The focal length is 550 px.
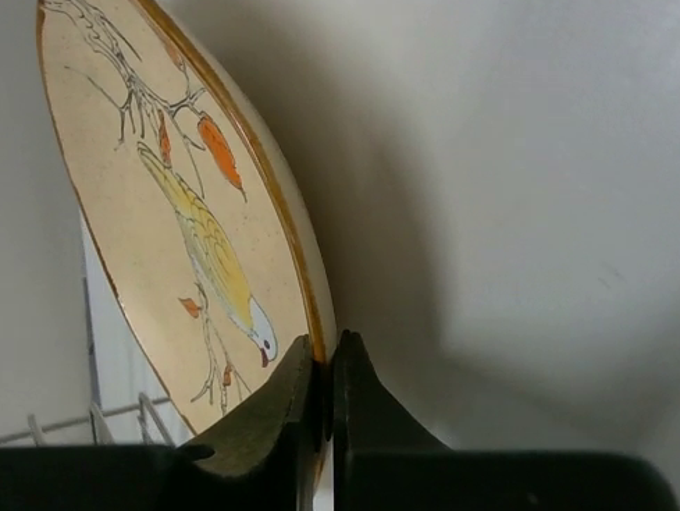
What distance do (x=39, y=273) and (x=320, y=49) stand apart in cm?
43.9

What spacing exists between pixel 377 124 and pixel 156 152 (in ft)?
0.32

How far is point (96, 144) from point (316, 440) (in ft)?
0.64

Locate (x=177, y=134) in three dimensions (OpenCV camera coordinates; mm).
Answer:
(-53, -39, 180)

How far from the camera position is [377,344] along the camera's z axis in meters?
0.16

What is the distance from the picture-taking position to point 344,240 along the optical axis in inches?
6.31

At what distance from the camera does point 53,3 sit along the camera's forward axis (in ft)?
0.64

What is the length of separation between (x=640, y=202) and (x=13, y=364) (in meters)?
0.60

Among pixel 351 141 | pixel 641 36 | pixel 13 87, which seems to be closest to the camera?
pixel 641 36

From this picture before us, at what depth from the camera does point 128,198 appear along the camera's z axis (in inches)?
9.16

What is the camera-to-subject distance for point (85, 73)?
0.685ft

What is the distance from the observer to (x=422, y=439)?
8.0 centimetres

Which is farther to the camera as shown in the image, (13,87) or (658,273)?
(13,87)

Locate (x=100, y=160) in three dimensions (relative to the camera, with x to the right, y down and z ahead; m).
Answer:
(-0.101, -0.040, 0.235)

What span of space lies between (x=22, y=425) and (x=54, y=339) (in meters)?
0.14

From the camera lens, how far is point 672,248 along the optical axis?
0.296ft

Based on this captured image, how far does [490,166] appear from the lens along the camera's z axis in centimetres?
11.5

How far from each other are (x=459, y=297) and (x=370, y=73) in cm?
5.9

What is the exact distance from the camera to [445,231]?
12.9cm

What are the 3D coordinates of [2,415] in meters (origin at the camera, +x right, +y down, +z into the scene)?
(-0.363, 0.172, 0.586)

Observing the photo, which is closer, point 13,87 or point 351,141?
point 351,141

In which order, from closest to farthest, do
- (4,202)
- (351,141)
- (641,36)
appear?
(641,36) < (351,141) < (4,202)

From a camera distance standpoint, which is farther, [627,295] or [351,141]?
[351,141]
